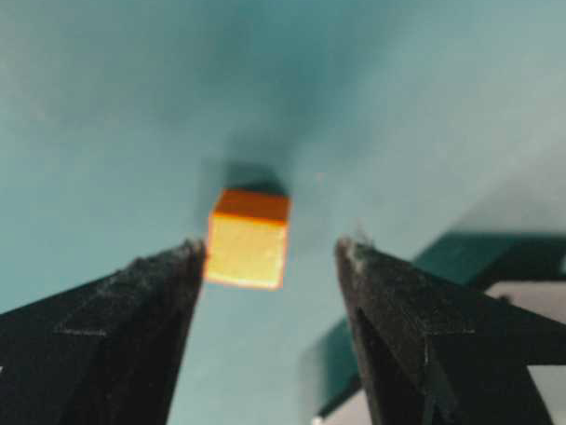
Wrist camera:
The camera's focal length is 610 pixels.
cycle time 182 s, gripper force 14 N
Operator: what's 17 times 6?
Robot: 17 times 6 is 102.
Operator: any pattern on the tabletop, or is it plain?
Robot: Plain, with soft shadows
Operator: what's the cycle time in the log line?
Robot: 182 s
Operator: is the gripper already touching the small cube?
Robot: No, not touching it.
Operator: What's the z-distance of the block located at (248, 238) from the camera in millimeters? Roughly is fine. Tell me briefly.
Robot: It's about 199 millimetres away.
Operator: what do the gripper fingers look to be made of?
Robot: They look like dark plastic or rubber.
